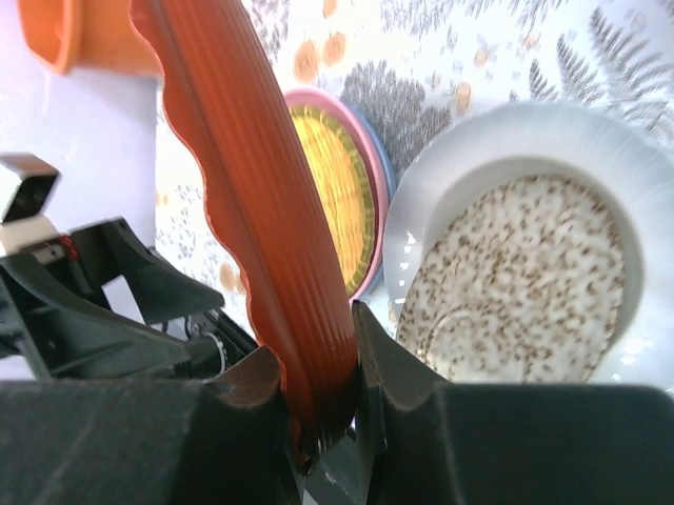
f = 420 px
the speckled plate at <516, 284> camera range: 24 cm.
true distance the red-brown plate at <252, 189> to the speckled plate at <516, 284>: 20 cm.
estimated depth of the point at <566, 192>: 22 cm.
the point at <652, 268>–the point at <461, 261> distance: 10 cm.
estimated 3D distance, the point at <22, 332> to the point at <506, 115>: 31 cm.
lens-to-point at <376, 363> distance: 9 cm.
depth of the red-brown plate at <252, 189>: 8 cm.
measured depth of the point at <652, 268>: 19 cm.
